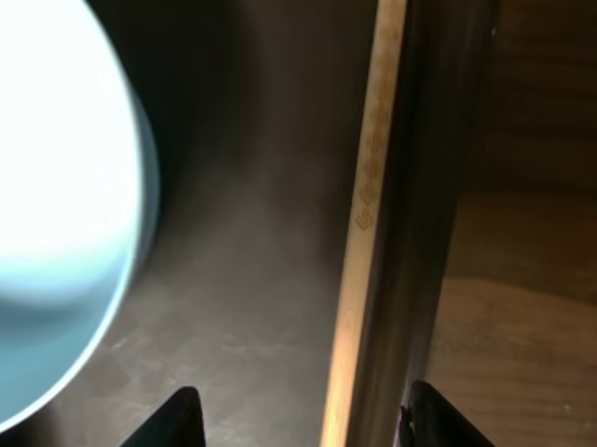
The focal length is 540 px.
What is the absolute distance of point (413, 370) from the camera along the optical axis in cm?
15.3

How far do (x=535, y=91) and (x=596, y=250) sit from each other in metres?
0.047

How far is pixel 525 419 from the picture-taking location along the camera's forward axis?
0.152 metres

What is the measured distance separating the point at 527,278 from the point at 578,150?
0.124 ft

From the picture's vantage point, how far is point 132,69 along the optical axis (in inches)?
6.00

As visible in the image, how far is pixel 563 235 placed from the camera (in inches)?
5.83

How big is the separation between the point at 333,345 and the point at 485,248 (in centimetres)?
5.1

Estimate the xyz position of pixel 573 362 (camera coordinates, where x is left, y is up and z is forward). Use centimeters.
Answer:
(-7.8, -3.9, 15.0)

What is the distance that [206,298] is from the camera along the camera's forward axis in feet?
0.508

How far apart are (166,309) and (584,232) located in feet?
0.395

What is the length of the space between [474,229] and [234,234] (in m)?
0.068

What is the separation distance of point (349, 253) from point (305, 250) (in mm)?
13

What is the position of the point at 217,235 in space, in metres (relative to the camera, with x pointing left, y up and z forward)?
(0.023, -0.004, 0.153)

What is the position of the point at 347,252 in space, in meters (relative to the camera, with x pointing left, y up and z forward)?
(-0.014, -0.008, 0.148)

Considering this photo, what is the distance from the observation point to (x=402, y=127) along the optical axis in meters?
0.149

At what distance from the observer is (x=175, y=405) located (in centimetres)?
8.3

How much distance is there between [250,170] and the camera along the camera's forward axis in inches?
5.96

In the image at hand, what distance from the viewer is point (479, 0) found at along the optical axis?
5.76 inches
